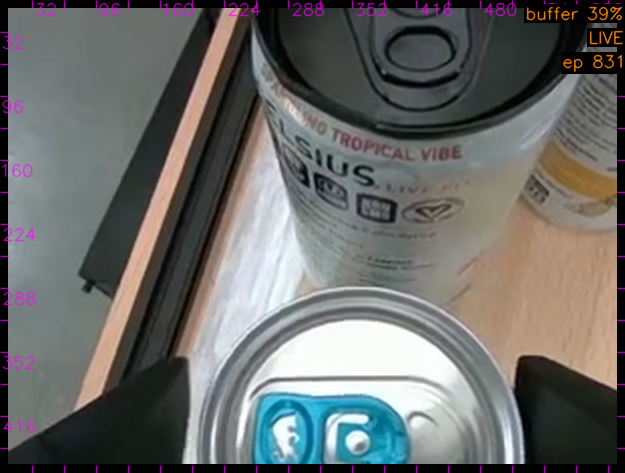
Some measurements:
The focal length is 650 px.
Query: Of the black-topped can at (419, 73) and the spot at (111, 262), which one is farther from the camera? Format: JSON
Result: {"estimate": "spot at (111, 262)"}
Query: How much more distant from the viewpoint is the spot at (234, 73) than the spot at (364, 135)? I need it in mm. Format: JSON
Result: {"estimate_mm": 220}
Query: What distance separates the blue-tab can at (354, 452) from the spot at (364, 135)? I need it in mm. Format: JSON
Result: {"estimate_mm": 49}
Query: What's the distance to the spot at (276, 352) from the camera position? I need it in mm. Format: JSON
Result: {"estimate_mm": 109}
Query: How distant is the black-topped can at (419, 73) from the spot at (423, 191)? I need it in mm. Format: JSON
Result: {"estimate_mm": 19}
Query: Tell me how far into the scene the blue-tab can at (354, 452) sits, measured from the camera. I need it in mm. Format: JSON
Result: {"estimate_mm": 101}
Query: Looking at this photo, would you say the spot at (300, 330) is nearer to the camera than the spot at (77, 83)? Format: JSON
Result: {"estimate": true}
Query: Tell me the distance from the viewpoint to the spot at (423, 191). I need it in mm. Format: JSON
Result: {"estimate_mm": 110}
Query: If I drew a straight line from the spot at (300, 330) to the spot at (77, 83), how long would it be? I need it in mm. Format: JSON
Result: {"estimate_mm": 1381}
